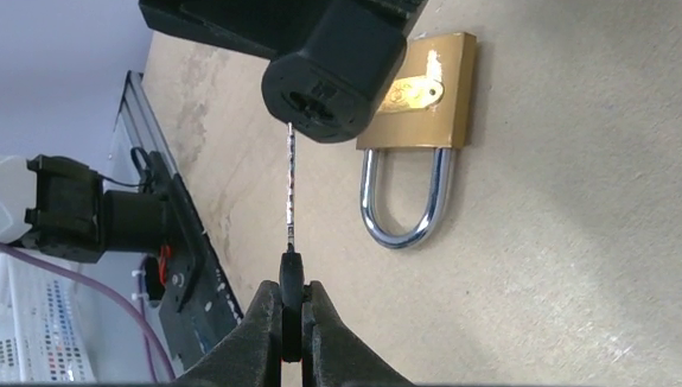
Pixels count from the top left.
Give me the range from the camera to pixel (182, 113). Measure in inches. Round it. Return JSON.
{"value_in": 22}
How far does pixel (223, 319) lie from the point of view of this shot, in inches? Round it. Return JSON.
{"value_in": 16}
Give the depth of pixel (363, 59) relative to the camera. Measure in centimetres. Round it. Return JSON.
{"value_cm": 11}
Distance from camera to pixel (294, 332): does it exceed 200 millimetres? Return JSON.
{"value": false}
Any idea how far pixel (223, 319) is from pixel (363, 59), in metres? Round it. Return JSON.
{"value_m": 0.35}
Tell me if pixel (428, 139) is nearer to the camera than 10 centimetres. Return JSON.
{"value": false}
